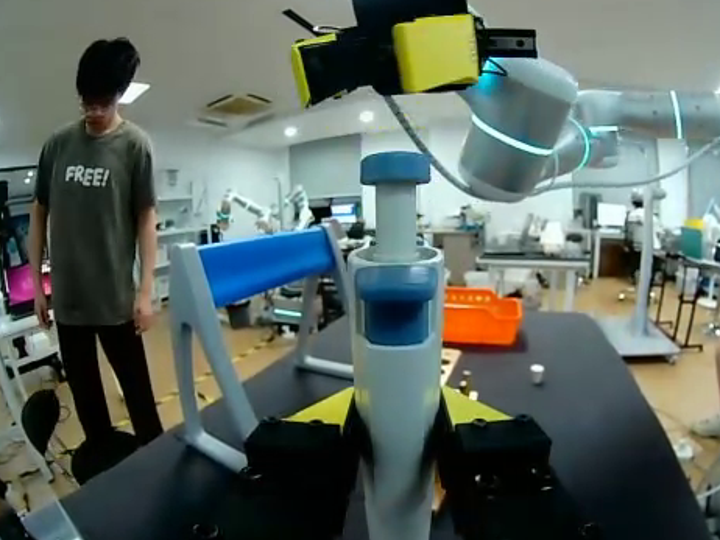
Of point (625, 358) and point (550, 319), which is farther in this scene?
point (625, 358)

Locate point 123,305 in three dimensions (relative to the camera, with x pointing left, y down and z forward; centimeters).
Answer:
(77.3, 11.6, 87.3)

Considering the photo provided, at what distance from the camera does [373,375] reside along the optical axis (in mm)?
94

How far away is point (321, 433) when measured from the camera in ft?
0.277

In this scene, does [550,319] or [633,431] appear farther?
[550,319]

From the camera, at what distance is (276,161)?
6.287 metres

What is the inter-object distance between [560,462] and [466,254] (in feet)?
12.547

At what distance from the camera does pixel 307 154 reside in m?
6.293

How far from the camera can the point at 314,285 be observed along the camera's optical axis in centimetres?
58.0

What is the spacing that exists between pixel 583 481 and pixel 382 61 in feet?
1.420

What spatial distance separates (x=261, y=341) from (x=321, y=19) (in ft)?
8.944

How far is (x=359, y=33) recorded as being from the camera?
0.489 feet

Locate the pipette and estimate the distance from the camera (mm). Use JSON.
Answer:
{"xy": [398, 391], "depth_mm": 93}

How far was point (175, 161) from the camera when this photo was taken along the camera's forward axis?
4222mm

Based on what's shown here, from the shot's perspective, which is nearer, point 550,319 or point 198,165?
point 550,319

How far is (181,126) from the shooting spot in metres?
4.185

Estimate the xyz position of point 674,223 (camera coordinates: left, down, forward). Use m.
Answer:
(-5.268, -0.793, 3.671)

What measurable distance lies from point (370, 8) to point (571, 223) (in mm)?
5653
